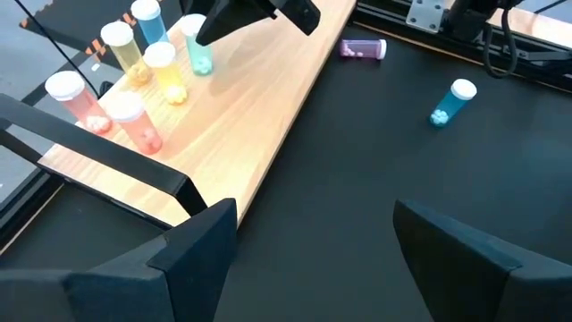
Find the true width of the white cap at x=64, y=85.
2.7 centimetres

Find the distance between the light-blue bottle at x=461, y=93 and the camera.
32.8 centimetres

